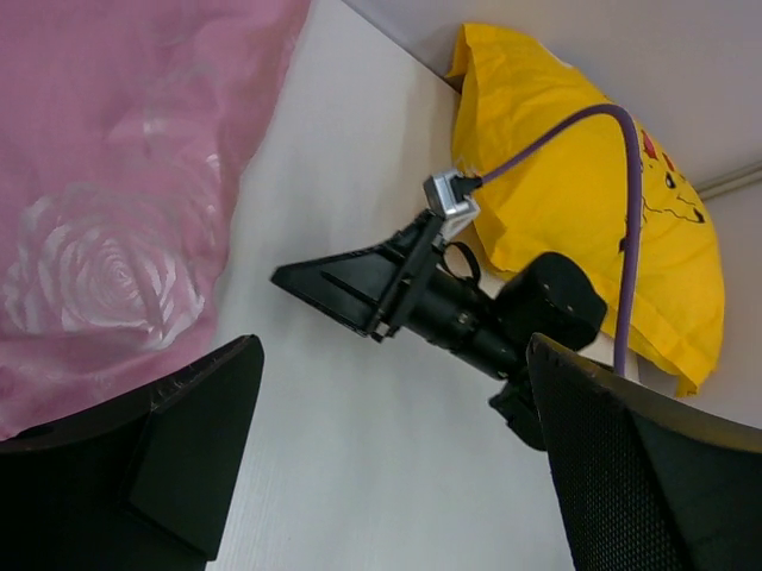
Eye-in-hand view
fingertip-to-pillowcase @ (x=107, y=179) lateral offset: 18.0 centimeters to the left
the pillowcase @ (x=107, y=179) approach-axis distance ahead of gripper: 15.7 centimeters
